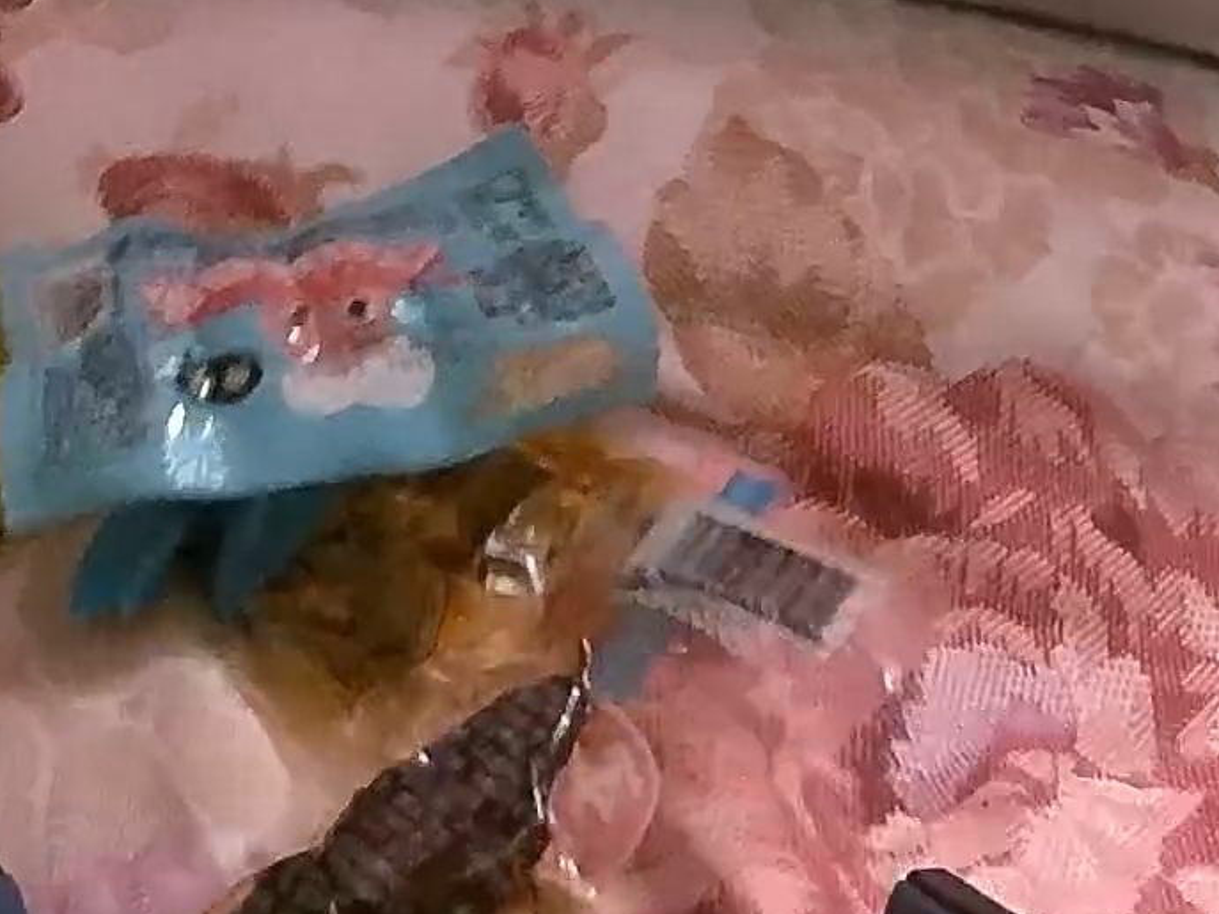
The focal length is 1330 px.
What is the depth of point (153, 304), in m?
0.178
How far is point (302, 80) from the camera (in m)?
0.220
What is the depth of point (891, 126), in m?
0.207
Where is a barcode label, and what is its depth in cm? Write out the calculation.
Position in the image: (699, 559)
Endpoints: (644, 545), (851, 608)
Apparent size = sqrt((851 - 644)^2 + (608 - 545)^2) = 216 px
Real size ≈ 3.0 cm
Depth = focal length * real size / apparent size = 1330 * 3.0 / 216 = 18.5 cm
